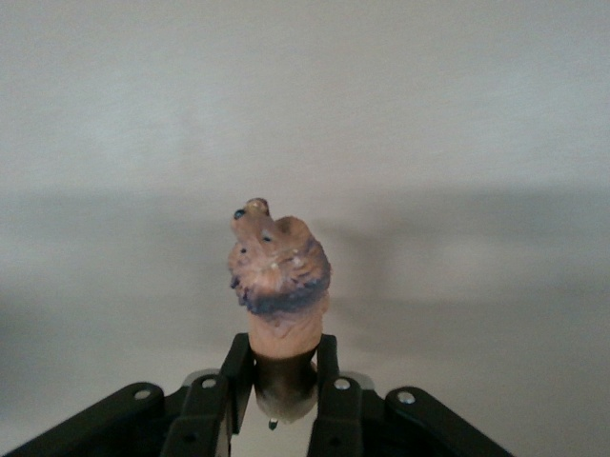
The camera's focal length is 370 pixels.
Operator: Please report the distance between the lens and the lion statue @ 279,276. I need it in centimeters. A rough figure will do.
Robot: 11 centimetres
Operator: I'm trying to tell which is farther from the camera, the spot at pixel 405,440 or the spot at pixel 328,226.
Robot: the spot at pixel 328,226
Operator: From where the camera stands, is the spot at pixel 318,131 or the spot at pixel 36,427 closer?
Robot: the spot at pixel 318,131
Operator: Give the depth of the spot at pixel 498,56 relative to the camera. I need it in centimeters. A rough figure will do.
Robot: 21 centimetres
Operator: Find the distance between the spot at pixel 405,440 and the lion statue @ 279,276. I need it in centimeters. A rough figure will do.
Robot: 6 centimetres
